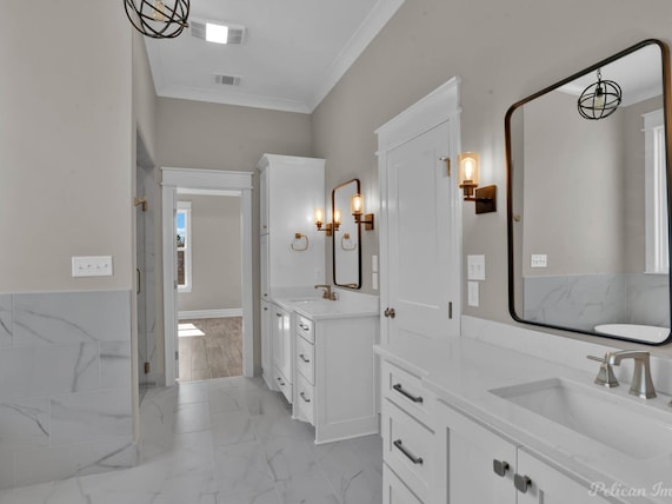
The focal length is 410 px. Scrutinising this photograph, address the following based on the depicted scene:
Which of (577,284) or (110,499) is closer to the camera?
(577,284)

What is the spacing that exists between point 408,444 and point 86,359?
1.99 metres

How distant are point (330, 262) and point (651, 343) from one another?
2.96 meters

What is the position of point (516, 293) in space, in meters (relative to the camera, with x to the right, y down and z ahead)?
(0.76, 0.18, 1.73)

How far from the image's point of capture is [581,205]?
4.70ft

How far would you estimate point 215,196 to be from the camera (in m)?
8.34

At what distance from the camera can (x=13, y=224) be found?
93.0 inches

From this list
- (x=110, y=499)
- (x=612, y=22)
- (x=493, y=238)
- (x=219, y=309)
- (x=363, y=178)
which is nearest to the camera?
(x=612, y=22)

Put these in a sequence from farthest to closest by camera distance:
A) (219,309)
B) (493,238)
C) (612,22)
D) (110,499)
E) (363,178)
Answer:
(219,309) > (363,178) > (110,499) > (493,238) > (612,22)

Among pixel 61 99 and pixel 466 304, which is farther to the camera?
pixel 61 99

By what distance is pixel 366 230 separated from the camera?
10.6ft

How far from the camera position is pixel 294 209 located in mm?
4058

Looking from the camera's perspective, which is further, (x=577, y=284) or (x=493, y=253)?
(x=493, y=253)

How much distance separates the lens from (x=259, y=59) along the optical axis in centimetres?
363

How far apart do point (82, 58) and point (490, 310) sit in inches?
106

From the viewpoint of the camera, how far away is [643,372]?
1114 millimetres

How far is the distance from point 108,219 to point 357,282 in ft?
5.95

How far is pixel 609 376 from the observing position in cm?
119

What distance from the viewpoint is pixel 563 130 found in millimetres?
1516

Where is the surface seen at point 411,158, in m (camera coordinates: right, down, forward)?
(0.46, -0.57, 2.52)

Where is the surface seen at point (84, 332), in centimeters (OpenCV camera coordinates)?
(-149, 48, 248)

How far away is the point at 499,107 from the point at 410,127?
2.51 ft

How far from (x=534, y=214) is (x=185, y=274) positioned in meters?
7.66
